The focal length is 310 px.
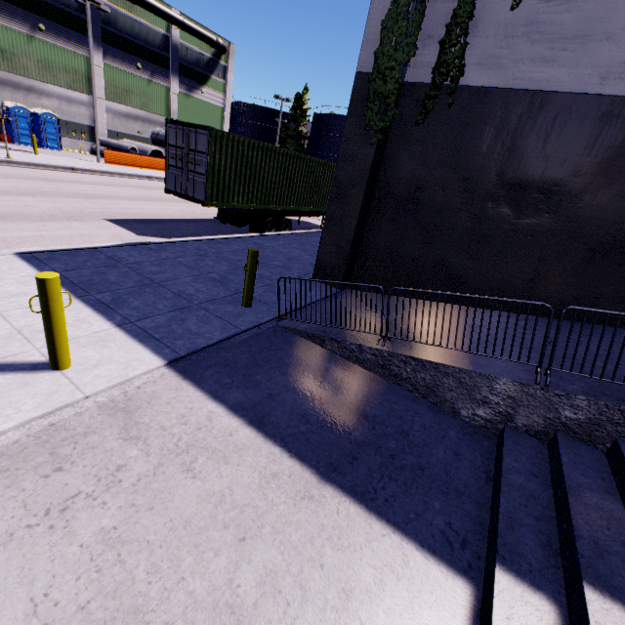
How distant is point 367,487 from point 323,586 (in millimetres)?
1012

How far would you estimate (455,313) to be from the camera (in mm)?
6832

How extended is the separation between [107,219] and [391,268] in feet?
33.4

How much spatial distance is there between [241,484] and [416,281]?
252 inches

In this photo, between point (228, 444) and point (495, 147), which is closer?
point (228, 444)

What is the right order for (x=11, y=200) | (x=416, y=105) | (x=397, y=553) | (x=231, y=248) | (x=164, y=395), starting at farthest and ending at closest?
(x=11, y=200) > (x=231, y=248) > (x=416, y=105) > (x=164, y=395) > (x=397, y=553)

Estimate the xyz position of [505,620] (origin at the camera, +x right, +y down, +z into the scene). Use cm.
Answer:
(136, 218, 221)

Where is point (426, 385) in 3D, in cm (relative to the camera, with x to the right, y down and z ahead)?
(173, 110, 474)

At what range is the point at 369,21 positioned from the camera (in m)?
6.59

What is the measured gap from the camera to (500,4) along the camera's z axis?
5.82 meters

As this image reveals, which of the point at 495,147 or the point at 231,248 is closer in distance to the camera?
the point at 495,147

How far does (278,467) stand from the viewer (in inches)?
127

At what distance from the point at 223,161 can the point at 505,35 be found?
8.08 metres

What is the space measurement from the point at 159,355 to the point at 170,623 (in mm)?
3034

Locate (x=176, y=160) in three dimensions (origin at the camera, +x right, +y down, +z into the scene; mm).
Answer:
(-4693, -5231, 10766)

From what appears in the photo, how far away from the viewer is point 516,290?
6809mm

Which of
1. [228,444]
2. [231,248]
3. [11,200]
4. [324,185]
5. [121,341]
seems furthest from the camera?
[324,185]

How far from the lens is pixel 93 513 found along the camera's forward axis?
251cm

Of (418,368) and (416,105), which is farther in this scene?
(416,105)

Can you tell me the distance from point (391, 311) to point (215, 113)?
44954 millimetres

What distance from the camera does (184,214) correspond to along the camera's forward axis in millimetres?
14719

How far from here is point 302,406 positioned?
4.12 metres

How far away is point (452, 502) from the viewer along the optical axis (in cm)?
327
